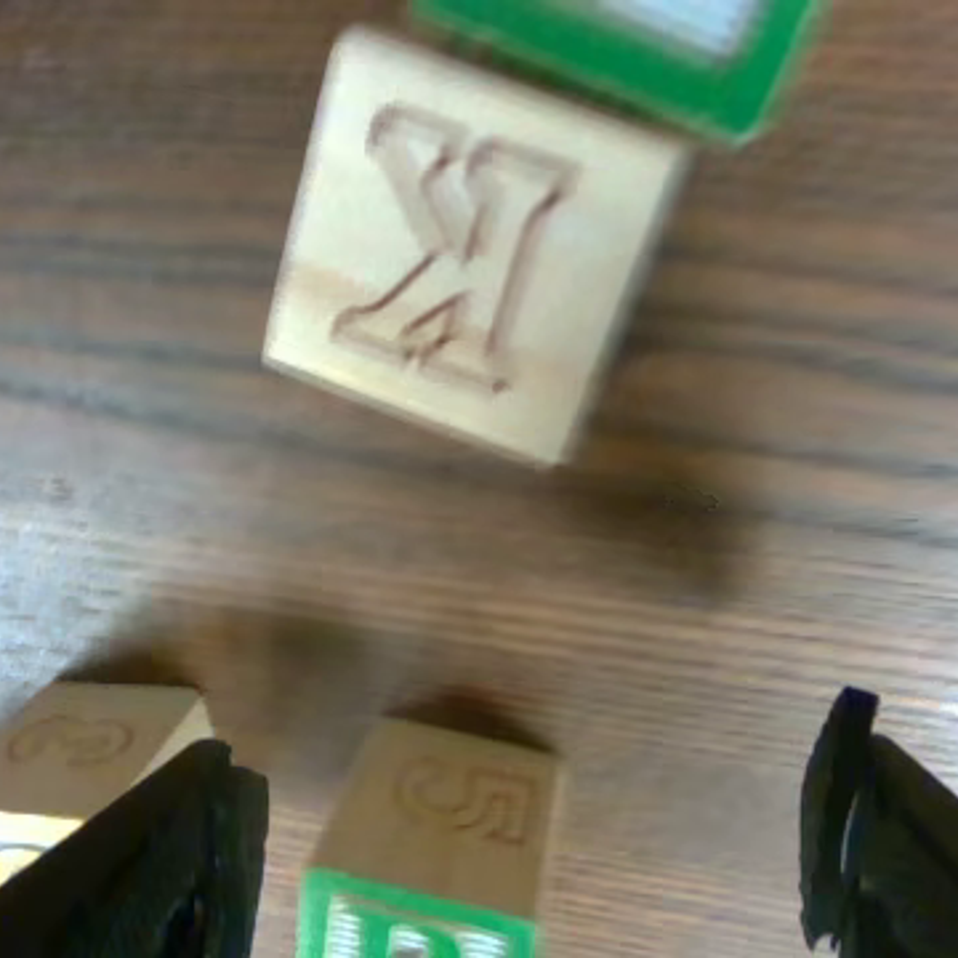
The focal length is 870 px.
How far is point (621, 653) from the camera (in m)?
0.123
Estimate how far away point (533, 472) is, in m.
0.115
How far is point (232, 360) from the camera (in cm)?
11.7
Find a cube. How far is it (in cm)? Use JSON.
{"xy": [94, 735], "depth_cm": 13.0}
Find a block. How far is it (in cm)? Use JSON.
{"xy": [482, 198], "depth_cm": 7.4}
